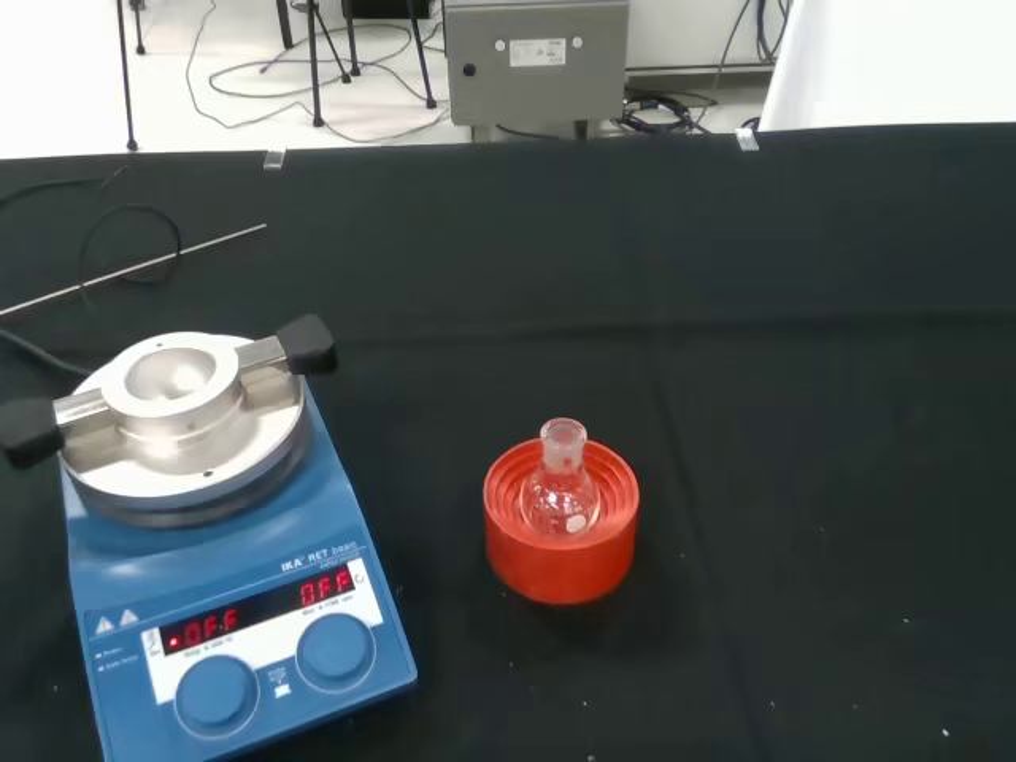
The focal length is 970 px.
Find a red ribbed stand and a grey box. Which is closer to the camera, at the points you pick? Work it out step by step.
Red ribbed stand: pixel (561, 542), depth ≈ 56.6 cm
Grey box: pixel (534, 54), depth ≈ 227.7 cm
Compare the depths: 56.6 < 227.7
Answer: red ribbed stand
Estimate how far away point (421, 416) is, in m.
0.713
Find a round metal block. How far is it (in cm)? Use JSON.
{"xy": [183, 418], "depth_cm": 54.8}
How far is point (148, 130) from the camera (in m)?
2.685
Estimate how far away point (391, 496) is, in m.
0.654
